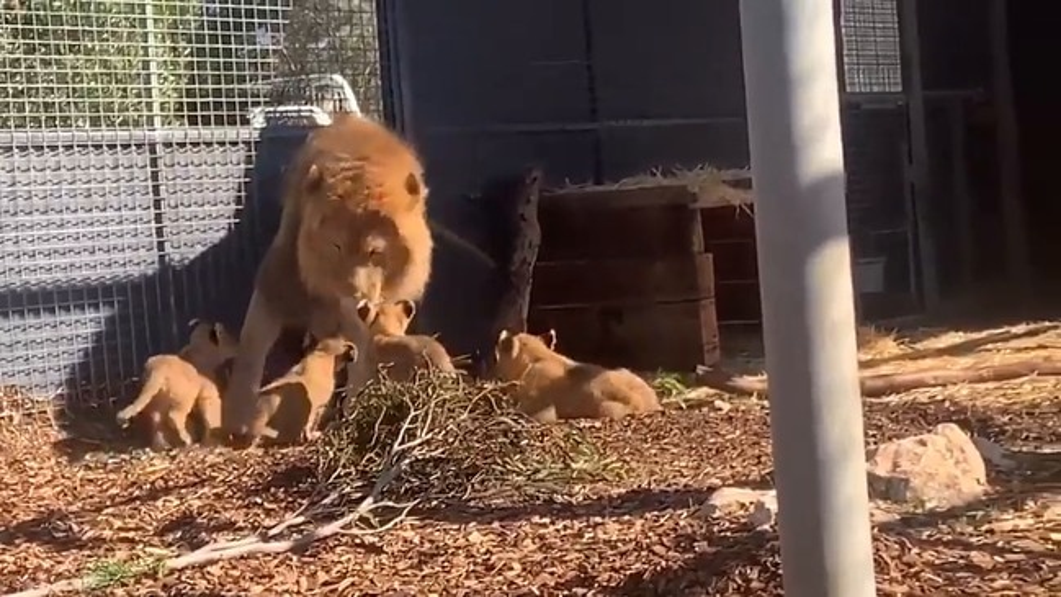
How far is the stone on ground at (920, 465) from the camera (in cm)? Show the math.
Endpoints: (867, 465), (985, 465)
True span: about 33.0 cm
Span in the image = 985 - 867 = 118 px
Focal length: about 1580 px
Distance = focal length * true span / span in the image = 1580 * 33.0 / 118 = 441.9 cm
